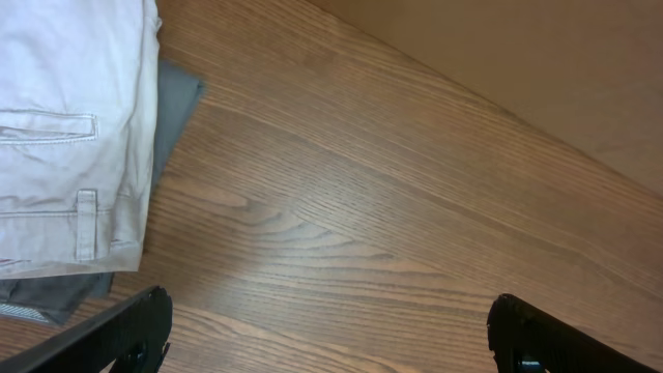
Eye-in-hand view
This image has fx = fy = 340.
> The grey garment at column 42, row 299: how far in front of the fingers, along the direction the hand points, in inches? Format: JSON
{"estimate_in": 5.3}
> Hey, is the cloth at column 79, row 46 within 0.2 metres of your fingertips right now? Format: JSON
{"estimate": false}
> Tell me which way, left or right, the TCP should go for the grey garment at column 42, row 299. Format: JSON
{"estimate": "left"}
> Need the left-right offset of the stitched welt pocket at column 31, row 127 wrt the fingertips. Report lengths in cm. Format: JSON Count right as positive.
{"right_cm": -23.2}
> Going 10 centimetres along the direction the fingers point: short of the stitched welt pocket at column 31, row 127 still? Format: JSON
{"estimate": true}
